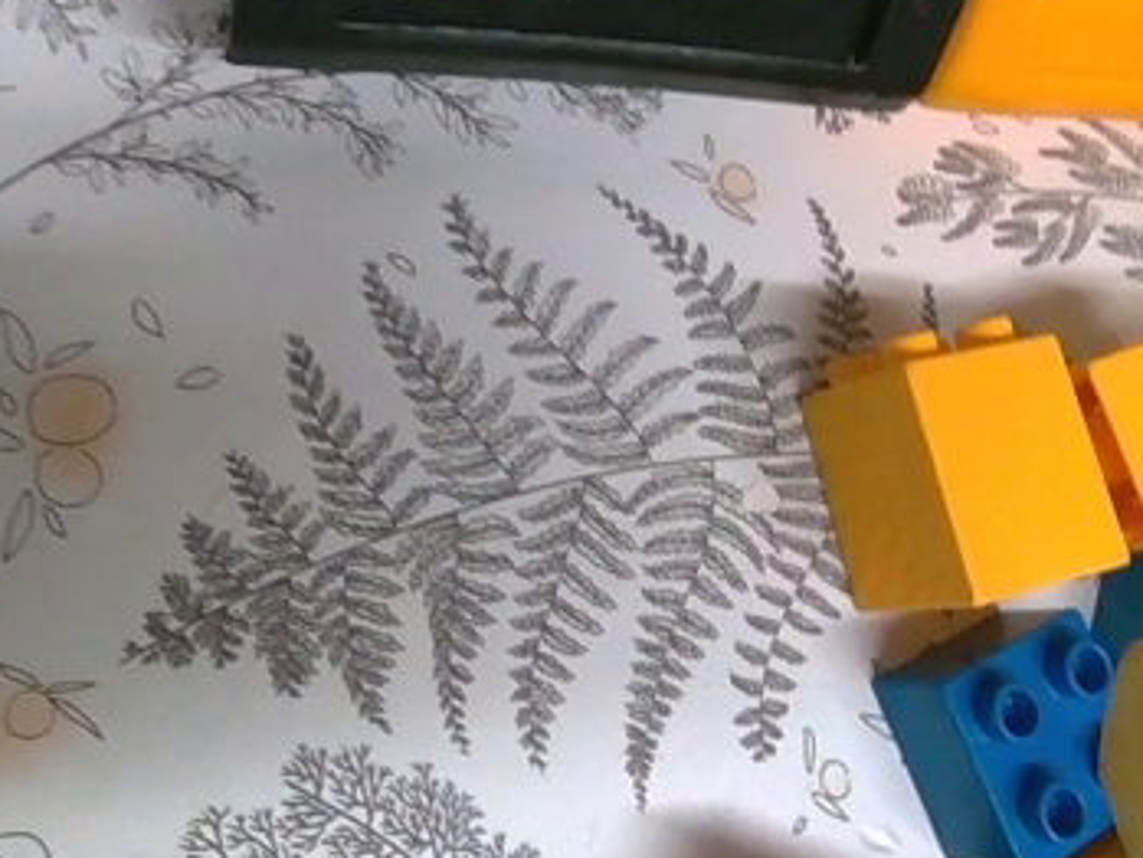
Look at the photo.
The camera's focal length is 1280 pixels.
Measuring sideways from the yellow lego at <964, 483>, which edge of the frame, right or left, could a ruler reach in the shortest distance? right
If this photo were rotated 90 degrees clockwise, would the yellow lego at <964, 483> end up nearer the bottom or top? bottom
